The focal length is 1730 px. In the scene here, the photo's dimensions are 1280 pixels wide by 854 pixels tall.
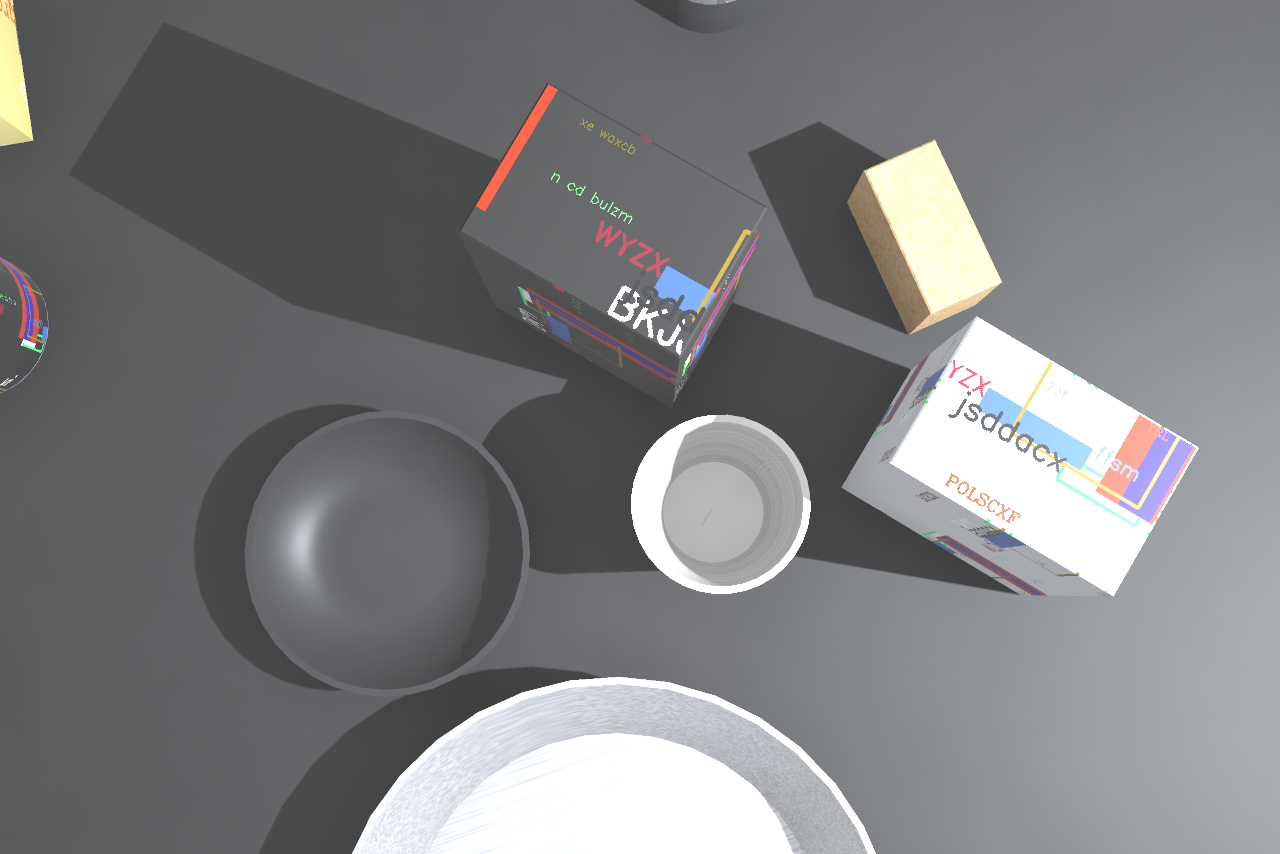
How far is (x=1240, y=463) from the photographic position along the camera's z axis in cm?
79.1

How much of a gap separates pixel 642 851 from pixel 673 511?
152mm

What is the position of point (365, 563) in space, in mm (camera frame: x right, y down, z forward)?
(-124, 62, 782)

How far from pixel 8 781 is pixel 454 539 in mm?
227

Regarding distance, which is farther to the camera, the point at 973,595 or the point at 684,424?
the point at 973,595

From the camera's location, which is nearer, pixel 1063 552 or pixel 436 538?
pixel 1063 552

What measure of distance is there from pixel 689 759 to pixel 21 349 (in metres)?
0.348

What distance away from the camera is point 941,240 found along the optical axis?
737 millimetres

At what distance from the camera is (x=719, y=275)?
628mm

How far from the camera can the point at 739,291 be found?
798 mm

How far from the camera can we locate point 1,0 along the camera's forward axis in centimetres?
79.3

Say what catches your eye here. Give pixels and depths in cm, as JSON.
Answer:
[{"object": "box", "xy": [1020, 466], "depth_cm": 63.5}]

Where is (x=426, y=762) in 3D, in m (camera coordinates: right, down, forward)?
(-0.091, 0.142, 0.735)

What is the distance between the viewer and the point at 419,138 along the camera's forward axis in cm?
80.5

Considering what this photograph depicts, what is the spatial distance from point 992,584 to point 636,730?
6.85 inches

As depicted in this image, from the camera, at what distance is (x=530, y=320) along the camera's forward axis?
0.771 m

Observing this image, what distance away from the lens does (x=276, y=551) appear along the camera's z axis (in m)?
0.772

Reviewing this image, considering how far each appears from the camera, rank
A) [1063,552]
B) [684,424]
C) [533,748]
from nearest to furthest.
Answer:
[1063,552] → [684,424] → [533,748]
